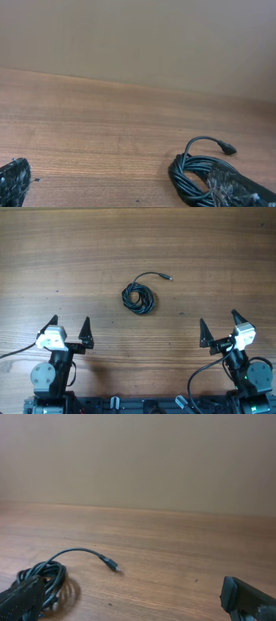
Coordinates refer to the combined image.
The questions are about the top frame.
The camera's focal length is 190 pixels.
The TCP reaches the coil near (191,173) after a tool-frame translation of 127mm to the right, 192mm down and 179mm forward.
